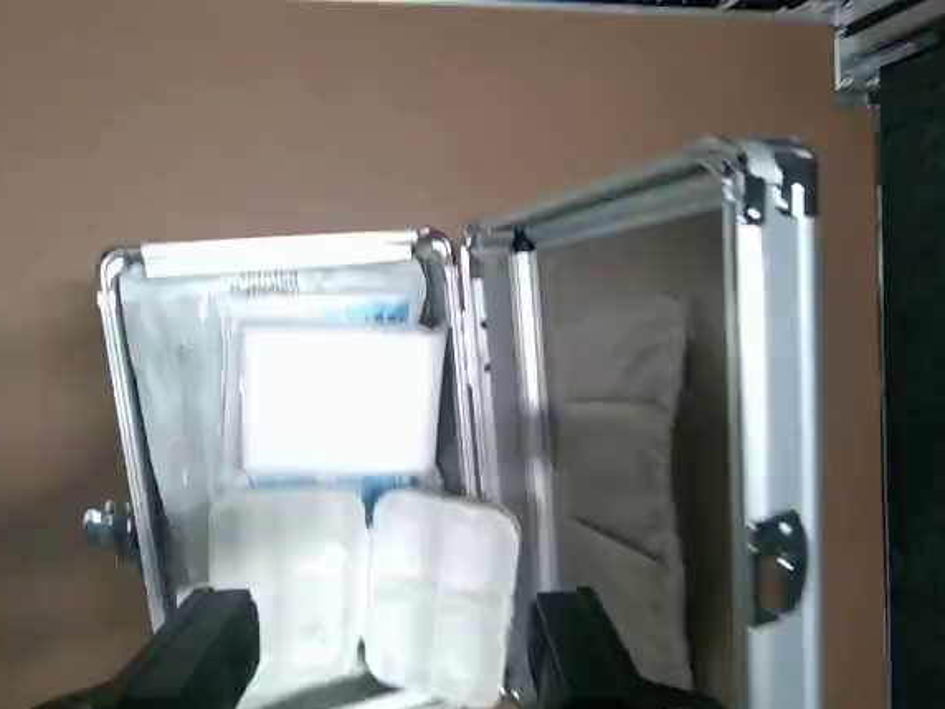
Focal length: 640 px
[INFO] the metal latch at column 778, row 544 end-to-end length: 2.9 centimeters
